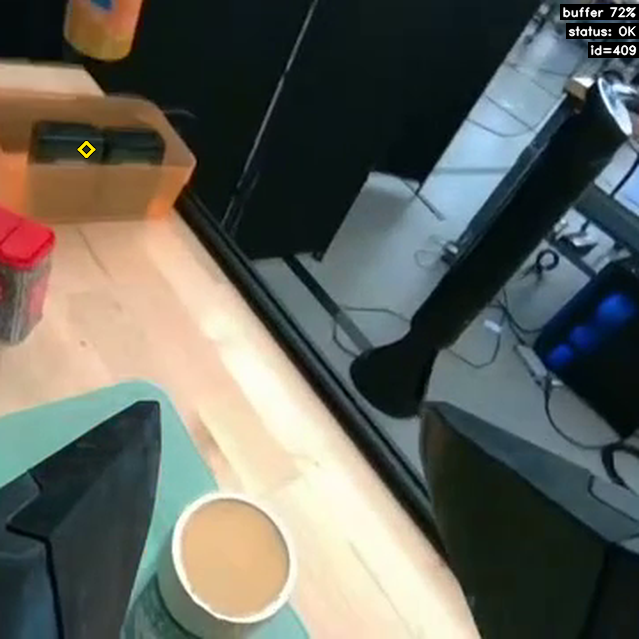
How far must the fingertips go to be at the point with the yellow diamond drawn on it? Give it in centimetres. 44.3 centimeters
